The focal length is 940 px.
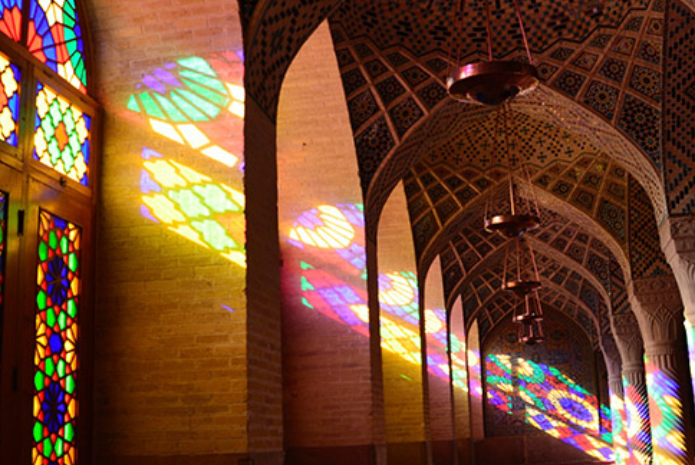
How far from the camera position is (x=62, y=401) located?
522 centimetres

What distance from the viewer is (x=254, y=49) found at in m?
5.95

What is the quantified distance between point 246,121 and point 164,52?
72 centimetres

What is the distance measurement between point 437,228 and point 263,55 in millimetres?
7399

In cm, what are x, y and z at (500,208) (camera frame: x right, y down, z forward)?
(232, -36, 1430)

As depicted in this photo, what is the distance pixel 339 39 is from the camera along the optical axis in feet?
30.4

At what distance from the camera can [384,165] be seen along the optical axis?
10083mm

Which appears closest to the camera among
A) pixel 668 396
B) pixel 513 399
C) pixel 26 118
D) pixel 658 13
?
pixel 26 118

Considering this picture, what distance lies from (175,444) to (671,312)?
855 cm

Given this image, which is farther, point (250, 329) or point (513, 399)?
point (513, 399)

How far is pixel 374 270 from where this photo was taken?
1034cm

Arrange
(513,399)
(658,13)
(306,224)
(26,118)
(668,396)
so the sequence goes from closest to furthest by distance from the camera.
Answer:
1. (26,118)
2. (658,13)
3. (306,224)
4. (668,396)
5. (513,399)

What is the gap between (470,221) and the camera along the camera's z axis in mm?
14244

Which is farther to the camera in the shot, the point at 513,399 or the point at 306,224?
the point at 513,399

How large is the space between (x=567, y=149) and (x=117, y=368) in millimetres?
8178

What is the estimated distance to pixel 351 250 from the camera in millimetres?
9929

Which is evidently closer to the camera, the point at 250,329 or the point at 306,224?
the point at 250,329

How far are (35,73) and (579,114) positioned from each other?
243 inches

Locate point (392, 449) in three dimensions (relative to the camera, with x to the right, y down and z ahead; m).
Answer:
(0.59, 2.83, 12.26)

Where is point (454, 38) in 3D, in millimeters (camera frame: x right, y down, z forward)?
(1058, -1929, 9304)

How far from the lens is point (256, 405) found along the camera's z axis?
5461 millimetres

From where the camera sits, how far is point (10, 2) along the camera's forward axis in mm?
5071

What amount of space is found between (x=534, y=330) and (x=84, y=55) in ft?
42.8
